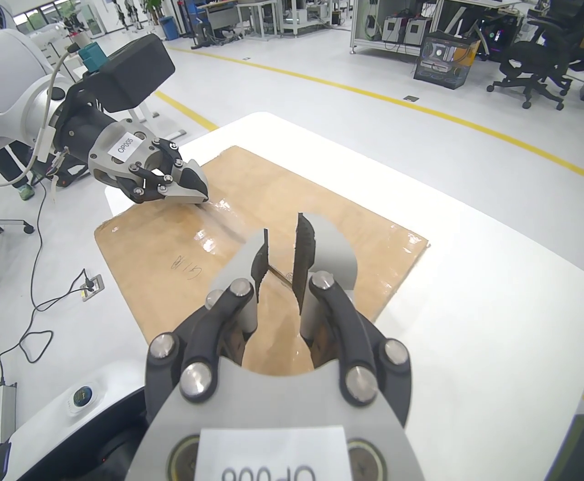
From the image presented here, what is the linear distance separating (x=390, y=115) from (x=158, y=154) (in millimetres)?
2153

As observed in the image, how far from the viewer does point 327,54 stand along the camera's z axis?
3054mm

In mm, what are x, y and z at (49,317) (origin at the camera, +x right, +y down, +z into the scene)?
(-1164, 426, 1032)

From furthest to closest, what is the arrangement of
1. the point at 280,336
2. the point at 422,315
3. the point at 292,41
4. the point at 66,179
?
the point at 292,41, the point at 66,179, the point at 422,315, the point at 280,336

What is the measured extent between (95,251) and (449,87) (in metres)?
3.36

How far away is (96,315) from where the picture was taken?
1.01m

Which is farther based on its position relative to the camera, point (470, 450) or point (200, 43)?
point (200, 43)

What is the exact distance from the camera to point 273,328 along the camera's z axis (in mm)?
174

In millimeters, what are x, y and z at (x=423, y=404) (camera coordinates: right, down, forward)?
(178, 214, 252)

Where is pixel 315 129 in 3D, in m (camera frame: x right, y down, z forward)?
(0.283, -0.876, 1.825)

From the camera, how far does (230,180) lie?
0.30 meters

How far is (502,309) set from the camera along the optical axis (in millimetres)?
298

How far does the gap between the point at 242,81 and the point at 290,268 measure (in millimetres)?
3249

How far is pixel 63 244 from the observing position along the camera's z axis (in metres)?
1.34

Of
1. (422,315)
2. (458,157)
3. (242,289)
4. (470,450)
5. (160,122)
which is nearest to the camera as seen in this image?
(242,289)

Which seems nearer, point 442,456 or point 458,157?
point 442,456

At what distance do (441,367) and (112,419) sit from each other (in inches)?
29.54

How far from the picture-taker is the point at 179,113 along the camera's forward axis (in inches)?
91.79

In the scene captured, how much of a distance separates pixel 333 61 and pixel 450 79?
1494 mm

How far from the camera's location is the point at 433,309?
1.040 ft

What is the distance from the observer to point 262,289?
196 mm

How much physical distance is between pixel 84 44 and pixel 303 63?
354.4 centimetres

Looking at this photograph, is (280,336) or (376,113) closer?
(280,336)
